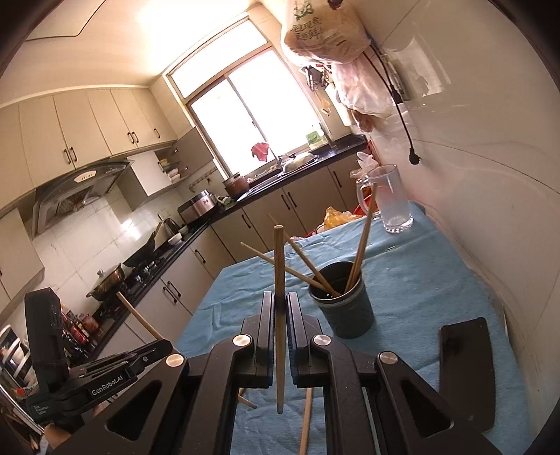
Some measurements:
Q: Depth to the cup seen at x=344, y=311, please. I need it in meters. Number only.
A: 0.273
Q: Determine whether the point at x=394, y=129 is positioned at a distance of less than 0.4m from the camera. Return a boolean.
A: False
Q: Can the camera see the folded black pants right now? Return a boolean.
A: False
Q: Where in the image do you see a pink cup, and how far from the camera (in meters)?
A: No pink cup in view
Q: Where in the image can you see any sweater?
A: No sweater in view
